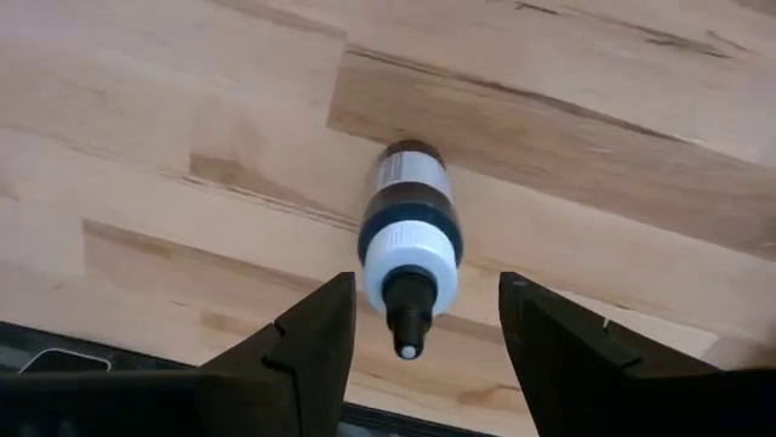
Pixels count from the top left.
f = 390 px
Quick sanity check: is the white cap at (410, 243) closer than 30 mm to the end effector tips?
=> Yes.
